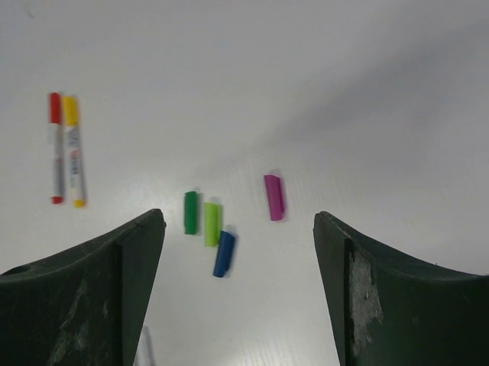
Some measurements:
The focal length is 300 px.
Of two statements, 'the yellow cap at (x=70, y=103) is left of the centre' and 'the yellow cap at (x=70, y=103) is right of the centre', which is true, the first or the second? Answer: The first
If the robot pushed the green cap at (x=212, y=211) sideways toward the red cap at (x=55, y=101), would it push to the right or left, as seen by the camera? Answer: Left
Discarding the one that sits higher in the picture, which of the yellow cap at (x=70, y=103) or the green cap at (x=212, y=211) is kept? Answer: The green cap
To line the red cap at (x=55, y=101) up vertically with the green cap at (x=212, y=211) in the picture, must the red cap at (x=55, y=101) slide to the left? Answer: No
